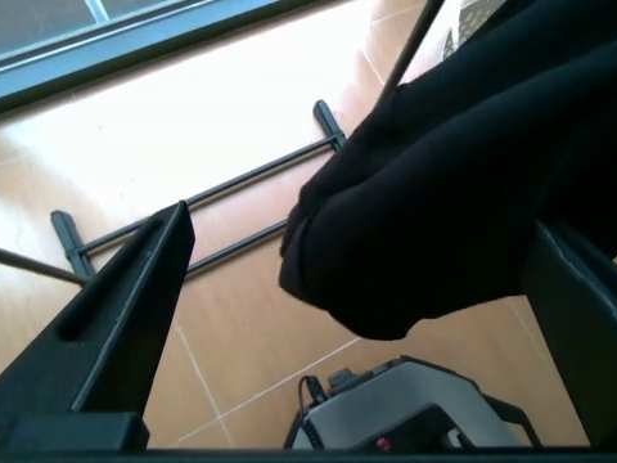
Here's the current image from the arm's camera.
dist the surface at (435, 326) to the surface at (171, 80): 97.2 cm.
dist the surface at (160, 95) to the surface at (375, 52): 64.3 cm.
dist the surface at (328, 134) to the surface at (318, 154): 6.5 cm.
